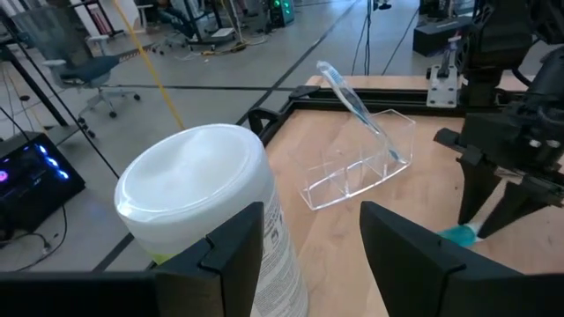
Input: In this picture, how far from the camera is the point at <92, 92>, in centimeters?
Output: 345.7
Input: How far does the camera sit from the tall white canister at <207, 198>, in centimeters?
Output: 16.5
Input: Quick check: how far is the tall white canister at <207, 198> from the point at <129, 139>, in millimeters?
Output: 2760
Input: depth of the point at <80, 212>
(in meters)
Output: 1.880
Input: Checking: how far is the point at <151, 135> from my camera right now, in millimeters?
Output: 2546
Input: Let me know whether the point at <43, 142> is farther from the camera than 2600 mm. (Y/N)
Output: N
